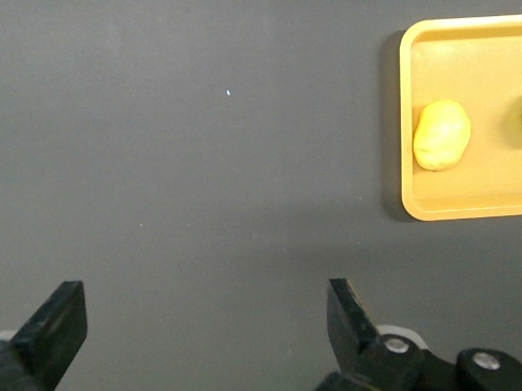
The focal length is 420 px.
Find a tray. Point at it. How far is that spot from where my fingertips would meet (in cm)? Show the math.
Where the fingertips would meet: pixel (207, 307), depth ≈ 16.4 cm
Tray: pixel (483, 62), depth ≈ 55.4 cm
Forward = object depth - fingertip depth = 55.4 - 16.4 = 39.0 cm
Right of the fingertips ≈ 34.7 cm
Down from the fingertips ≈ -18.0 cm
Straight-line distance = √(forward² + right² + down²) = √(39.0² + 34.7² + (-18.0)²) = 55.2 cm
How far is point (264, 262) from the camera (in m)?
0.587
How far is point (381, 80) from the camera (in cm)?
56.0
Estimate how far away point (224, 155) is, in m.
0.570
